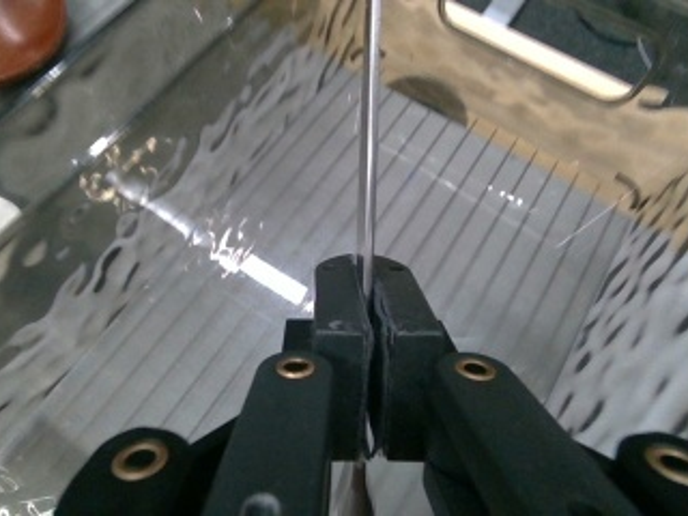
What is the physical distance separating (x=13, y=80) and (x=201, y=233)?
0.110 m

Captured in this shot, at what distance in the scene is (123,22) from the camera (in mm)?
131

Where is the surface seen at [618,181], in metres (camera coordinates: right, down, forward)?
(0.120, -0.034, 0.213)

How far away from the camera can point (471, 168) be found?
0.213 metres

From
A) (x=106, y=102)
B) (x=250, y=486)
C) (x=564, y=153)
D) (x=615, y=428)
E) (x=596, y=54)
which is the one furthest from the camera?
(x=564, y=153)

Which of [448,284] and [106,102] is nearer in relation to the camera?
[106,102]

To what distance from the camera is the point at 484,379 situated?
69 mm

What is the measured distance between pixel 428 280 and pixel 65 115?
0.456 ft

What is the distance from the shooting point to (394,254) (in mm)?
193

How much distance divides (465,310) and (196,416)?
0.355ft

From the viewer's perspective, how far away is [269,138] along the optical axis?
0.202 m

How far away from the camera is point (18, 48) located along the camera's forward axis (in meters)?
0.193

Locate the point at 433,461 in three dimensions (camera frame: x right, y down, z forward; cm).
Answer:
(1.4, 3.2, 7.5)

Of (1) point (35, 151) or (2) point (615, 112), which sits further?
(2) point (615, 112)

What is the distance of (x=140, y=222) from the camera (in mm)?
165

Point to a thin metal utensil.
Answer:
[368,130]

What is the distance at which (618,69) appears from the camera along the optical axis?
18.1 cm

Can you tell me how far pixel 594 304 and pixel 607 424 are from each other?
0.238 feet
